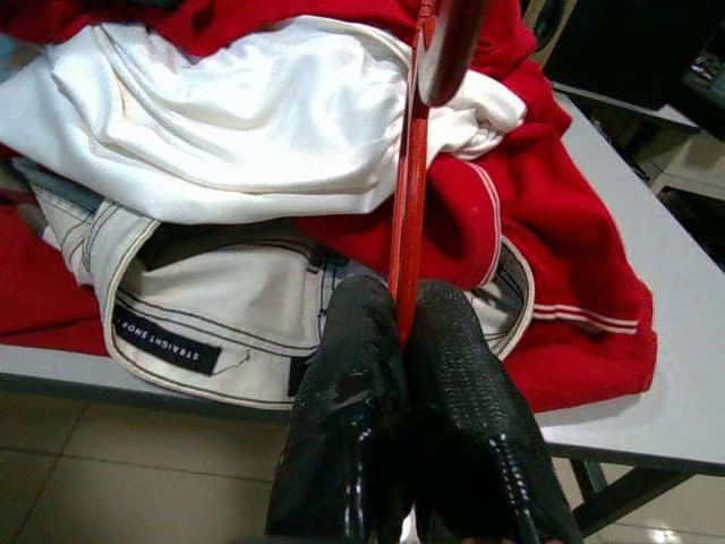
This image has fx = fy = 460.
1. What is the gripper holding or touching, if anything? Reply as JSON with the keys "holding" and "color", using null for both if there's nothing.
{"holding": "long thin object", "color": "red"}
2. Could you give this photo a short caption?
Robot gripper over a pile of clothes
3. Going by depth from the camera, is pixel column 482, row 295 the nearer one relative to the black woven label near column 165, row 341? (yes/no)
No.
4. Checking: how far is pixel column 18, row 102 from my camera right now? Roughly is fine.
Roughly 204 millimeters.
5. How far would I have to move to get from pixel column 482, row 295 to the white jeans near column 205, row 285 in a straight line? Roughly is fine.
Roughly 145 millimeters in a straight line.
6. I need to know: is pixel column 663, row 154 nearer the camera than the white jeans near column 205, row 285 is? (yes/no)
No.
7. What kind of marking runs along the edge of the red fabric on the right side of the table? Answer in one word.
Stripes
